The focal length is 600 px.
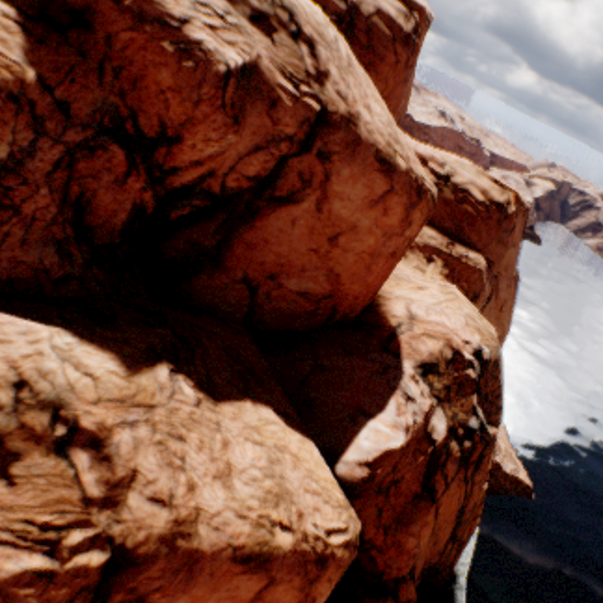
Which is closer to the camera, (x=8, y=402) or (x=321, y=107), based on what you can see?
(x=8, y=402)

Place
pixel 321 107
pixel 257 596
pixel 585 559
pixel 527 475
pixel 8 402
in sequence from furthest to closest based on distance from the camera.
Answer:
pixel 527 475 > pixel 585 559 > pixel 321 107 > pixel 257 596 > pixel 8 402

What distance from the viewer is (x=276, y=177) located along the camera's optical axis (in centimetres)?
2298

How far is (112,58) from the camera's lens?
1854 centimetres

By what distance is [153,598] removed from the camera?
588 inches

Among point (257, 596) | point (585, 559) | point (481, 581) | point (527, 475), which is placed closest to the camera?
point (257, 596)

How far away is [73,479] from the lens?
46.3 ft

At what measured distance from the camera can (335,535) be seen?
1839 centimetres

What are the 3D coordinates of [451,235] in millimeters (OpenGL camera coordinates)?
(11413, 4907, -43696)

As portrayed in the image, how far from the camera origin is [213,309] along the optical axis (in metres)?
25.4

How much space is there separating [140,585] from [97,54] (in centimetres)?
1433

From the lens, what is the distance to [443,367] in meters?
27.1

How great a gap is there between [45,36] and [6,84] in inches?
93.1

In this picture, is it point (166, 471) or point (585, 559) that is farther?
point (585, 559)

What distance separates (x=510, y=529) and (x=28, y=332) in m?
37.7

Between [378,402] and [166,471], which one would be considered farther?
[378,402]

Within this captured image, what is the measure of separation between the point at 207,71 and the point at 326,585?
16.0 m

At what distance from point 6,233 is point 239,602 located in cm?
1150

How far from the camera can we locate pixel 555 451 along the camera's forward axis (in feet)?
173

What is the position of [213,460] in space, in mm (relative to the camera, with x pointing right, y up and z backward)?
(-2303, -4417, -16796)

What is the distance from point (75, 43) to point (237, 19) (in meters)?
5.31

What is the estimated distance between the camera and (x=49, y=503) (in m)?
13.7

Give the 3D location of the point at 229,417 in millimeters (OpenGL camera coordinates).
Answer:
(-1993, -3501, -18143)
